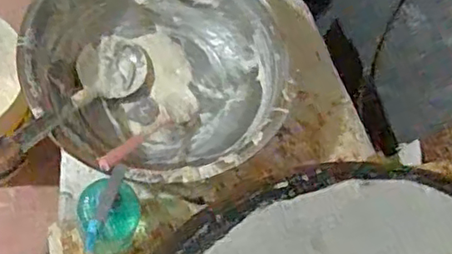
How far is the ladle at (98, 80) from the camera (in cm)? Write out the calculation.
Endpoints: (13, 136), (151, 64)
True size ≈ 22.9 cm
Size in the image = √((151 - 13)² + (136 - 64)²) = 156 px
Focal length ≈ 580 px
Depth = focal length × true size / size in the image = 580 × 22.9 / 156 = 85.1 cm
